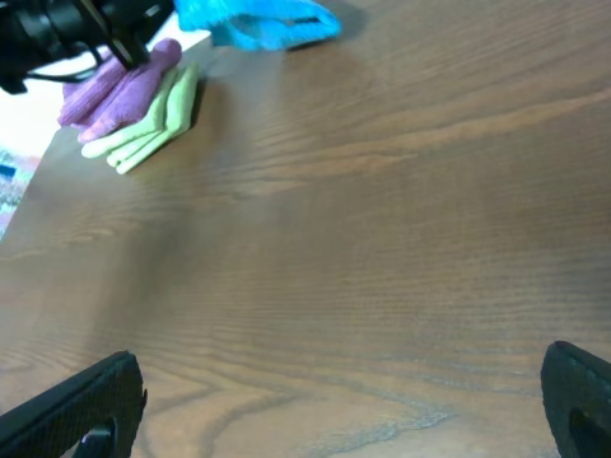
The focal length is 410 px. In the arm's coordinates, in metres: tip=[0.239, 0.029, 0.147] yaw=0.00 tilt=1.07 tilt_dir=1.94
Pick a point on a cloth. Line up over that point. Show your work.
Cloth: at (250, 24)
Spot straight below the gripper: (506, 428)
Offset right in the picture ≈ -0.150 m
Offset up in the picture ≈ 0.356 m
Picture right, in the arm's axes = (cos(yaw), sin(yaw)) = (cos(0.00), sin(0.00)) = (1.000, 0.000)
Picture up, in the arm's axes = (-sin(yaw), cos(yaw)) = (0.000, 1.000)
Move = offset right × picture right + offset up × picture up = -0.150 × (1.000, 0.000) + 0.356 × (0.000, 1.000) = (-0.150, 0.356) m
New position = tip + move = (0.239, 0.029) + (-0.150, 0.356) = (0.089, 0.385) m
Distance to move = √((-0.150)² + 0.356²) = 0.386 m
Already lined up (within 0.02 m)? 0.386 ≥ 0.02, so no
